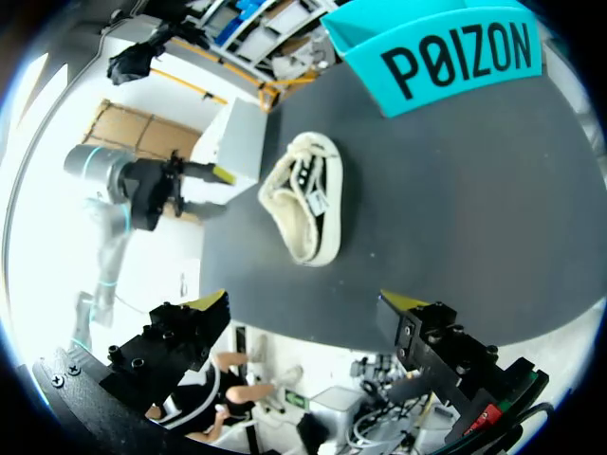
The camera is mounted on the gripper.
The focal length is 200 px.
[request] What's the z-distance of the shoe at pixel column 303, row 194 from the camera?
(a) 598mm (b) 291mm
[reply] (b) 291mm
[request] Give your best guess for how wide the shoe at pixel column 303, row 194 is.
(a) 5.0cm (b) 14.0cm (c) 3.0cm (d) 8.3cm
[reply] (b) 14.0cm
